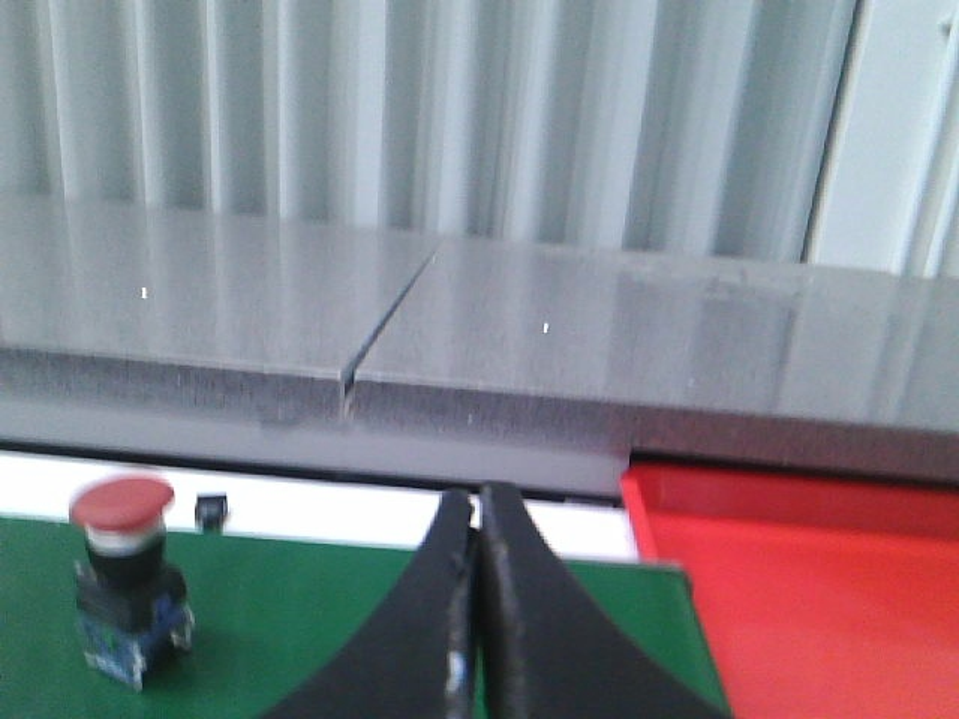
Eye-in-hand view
I need to line up with the red button at (128, 502). How far sideways in cm? Round it. Answer: left 14
What is the depth gap between the gripper fingertips and the red button at (128, 502), along the approach direction only in cm? Round it. Answer: 15
